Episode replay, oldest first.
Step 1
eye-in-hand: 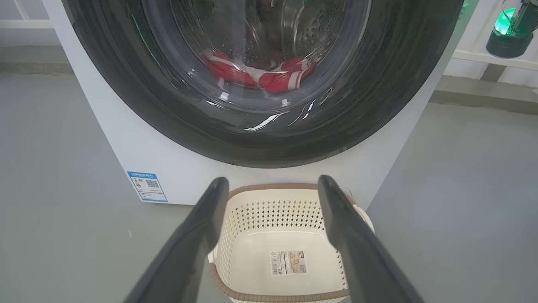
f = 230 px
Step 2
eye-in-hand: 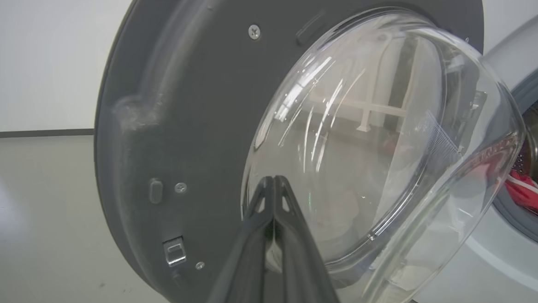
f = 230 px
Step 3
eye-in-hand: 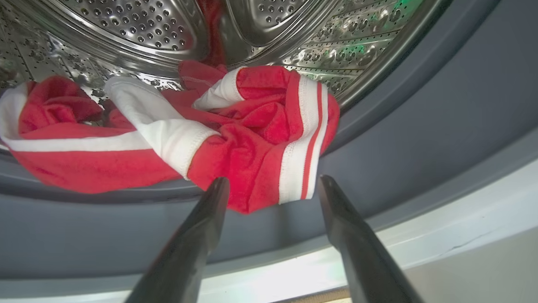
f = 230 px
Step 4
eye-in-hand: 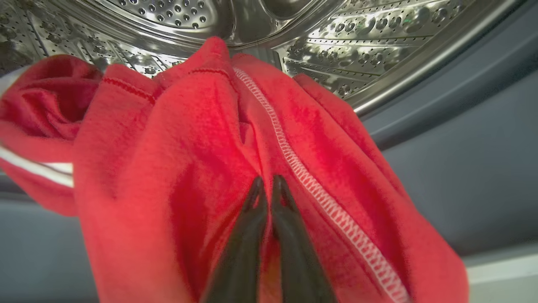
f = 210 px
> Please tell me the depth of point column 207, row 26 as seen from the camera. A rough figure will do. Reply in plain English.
Depth: 296 mm.
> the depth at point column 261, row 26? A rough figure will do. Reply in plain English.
Maybe 304 mm.
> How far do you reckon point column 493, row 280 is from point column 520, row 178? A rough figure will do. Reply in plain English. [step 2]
Estimated: 200 mm.
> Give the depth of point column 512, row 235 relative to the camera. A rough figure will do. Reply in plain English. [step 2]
Looks like 366 mm.
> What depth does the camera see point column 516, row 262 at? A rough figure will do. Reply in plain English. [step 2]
Depth: 366 mm.
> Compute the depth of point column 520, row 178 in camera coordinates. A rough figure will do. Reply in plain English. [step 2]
Close to 394 mm.
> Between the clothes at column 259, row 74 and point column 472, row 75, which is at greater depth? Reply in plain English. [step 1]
Point column 472, row 75 is further.
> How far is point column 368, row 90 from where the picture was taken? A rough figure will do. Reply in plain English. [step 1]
About 317 mm from the camera.
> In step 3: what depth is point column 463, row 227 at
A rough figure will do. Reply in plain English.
I'd say 135 mm.
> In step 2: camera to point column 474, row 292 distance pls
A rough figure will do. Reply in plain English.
Close to 418 mm.
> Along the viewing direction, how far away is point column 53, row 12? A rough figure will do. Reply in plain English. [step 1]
Around 308 mm.
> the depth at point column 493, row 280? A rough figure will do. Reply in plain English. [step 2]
About 388 mm.
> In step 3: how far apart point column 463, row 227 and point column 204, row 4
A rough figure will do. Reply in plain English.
It comes to 373 mm.
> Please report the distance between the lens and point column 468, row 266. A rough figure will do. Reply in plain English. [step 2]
It's 412 mm away.
